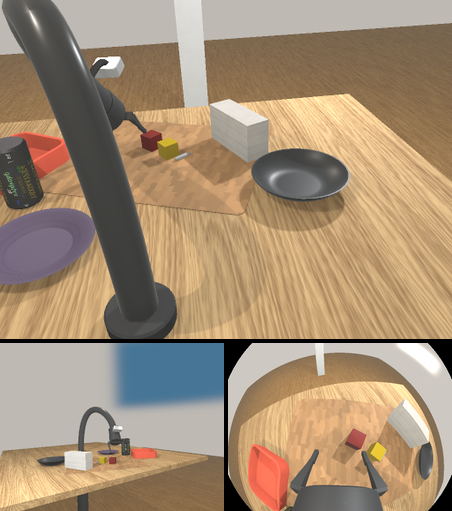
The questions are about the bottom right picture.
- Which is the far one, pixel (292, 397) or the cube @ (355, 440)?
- Pixel (292, 397)
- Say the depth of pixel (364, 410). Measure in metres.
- 0.233 m
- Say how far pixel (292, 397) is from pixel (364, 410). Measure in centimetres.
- 26.7 cm
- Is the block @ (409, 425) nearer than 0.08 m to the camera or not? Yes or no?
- No
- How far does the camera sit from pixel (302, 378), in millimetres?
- 1446 mm
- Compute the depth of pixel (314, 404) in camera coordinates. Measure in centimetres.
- 22.9 cm
